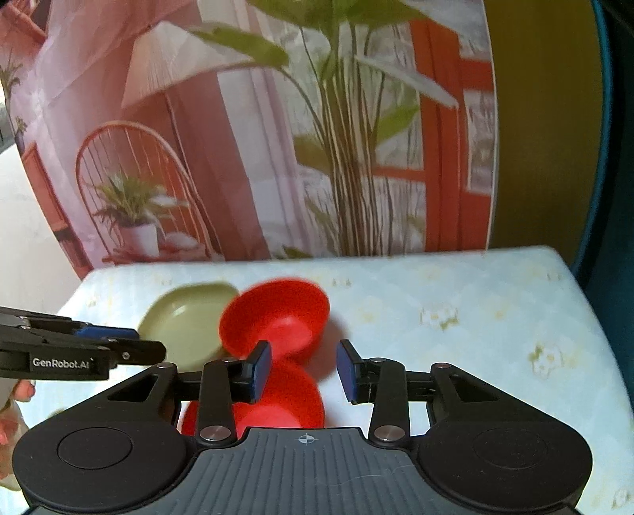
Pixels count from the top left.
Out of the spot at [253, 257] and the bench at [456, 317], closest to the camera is the bench at [456, 317].
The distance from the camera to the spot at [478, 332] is 0.278m.
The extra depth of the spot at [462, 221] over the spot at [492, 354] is 0.150m.
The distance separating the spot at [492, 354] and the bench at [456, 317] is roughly 0.065m.
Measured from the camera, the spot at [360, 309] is 0.351m away.
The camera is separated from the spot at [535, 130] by 0.285m.
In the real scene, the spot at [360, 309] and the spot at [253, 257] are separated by 0.302m, point to point.
